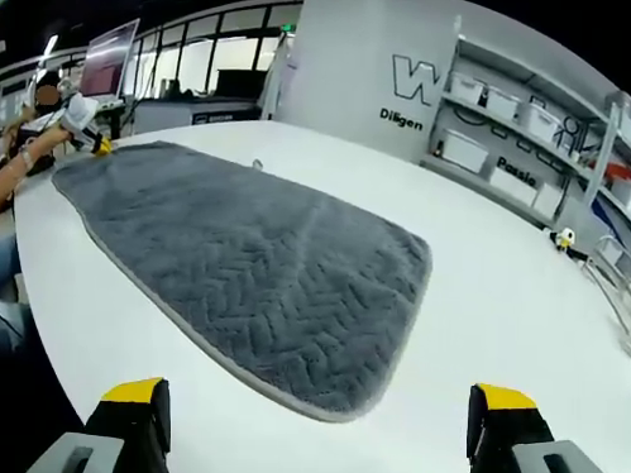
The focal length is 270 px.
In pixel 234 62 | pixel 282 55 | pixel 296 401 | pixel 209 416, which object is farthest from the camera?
pixel 234 62

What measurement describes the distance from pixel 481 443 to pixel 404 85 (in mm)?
2904

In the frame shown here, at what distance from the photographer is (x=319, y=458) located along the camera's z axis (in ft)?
0.385

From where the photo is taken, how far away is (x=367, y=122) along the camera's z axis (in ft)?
8.623

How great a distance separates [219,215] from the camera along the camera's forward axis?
321 millimetres

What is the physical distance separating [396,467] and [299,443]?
6.6cm

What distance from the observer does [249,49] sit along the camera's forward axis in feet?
10.996

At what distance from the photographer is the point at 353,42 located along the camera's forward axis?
2.277m

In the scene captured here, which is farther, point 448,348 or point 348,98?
point 348,98

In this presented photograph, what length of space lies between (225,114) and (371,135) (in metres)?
1.504

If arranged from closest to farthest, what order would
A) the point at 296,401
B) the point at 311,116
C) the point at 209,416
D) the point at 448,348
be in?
the point at 209,416, the point at 296,401, the point at 448,348, the point at 311,116

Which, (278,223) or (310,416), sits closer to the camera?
(310,416)

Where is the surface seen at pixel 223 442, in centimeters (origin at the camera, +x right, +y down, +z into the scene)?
(-5.4, 11.7, 11.4)

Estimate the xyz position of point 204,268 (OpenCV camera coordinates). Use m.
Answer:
(-0.104, 0.029, 0.234)

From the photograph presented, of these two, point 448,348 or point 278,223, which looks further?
point 278,223

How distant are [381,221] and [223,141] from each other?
0.552 metres

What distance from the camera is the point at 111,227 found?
10.21 inches

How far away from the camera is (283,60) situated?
7.716 ft

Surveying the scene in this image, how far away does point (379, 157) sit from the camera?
0.970m

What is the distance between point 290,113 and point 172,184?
275.0cm

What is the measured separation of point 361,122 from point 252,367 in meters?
2.861

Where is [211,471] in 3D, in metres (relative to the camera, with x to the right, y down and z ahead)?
(-0.058, 0.127, 0.096)

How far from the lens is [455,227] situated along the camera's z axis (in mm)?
506
